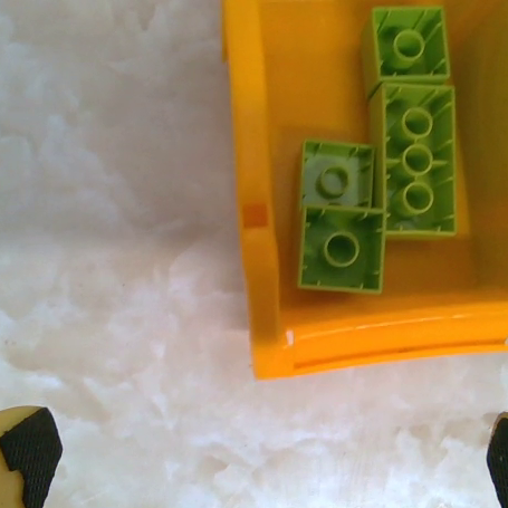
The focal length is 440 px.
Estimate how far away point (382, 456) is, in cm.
20.1
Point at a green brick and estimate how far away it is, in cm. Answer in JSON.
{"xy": [413, 131], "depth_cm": 18.9}
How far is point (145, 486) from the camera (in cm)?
19.2
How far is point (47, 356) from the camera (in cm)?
19.1
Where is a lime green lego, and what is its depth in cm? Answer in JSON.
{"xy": [405, 50], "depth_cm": 18.9}
